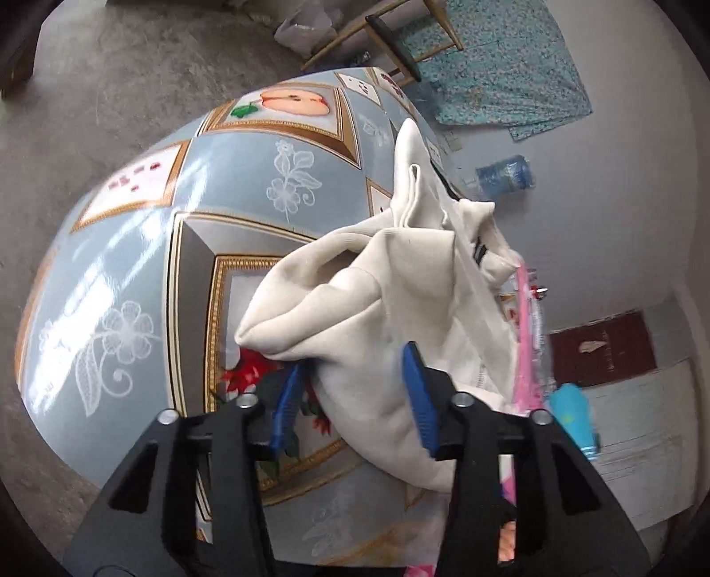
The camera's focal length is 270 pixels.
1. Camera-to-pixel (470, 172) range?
176.6 centimetres
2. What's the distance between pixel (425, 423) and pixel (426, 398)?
0.9 centimetres
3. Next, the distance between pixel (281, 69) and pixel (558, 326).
354.7 centimetres
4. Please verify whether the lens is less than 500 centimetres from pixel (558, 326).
yes
